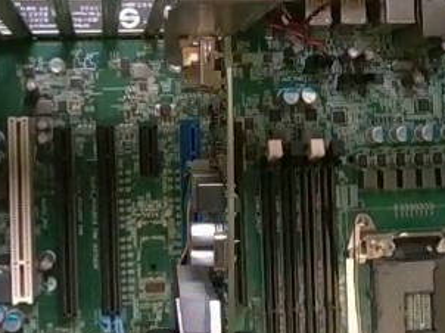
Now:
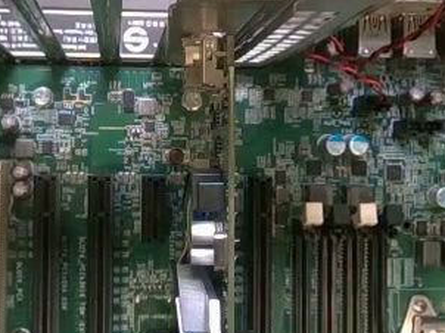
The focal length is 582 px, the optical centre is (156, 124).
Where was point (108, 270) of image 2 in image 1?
[115, 201]
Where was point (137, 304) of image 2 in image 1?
[139, 228]
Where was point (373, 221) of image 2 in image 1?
[322, 153]
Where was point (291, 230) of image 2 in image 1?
[259, 166]
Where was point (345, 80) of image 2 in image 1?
[296, 44]
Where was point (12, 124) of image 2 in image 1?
[34, 88]
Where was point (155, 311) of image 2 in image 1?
[154, 233]
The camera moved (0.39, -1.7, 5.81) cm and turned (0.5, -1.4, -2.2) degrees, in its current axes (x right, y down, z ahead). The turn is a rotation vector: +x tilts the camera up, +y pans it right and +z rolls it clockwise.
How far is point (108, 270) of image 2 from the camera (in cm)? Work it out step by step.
Match in image 1: (115, 201)
Lens distortion: small
Without the rotation = (115, 201) rotated by (-0.5, 1.4, 2.2) degrees = (126, 205)
Parallax in y = 205 - 270 = -65 px
Pixels from centre = 205 - 124 = 81 px
Depth = (focal length * move down - pixels from centre * move ahead) / parallax = (582 * (-1.7) - 81 * 5.81) / (-65) = (-989.4 - 470.61) / (-65) = -1460.01 / (-65) = 22.5 cm
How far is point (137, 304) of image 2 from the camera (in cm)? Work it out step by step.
Match in image 1: (139, 228)
Lens distortion: small
Without the rotation = (139, 228) rotated by (-0.5, 1.4, 2.2) degrees = (149, 233)
Parallax in y = 233 - 304 = -71 px
Pixels from centre = 233 - 124 = 109 px
Depth = (focal length * move down - pixels from centre * move ahead) / parallax = (582 * (-1.7) - 109 * 5.81) / (-71) = (-989.4 - 633.29) / (-71) = -1622.69 / (-71) = 22.9 cm
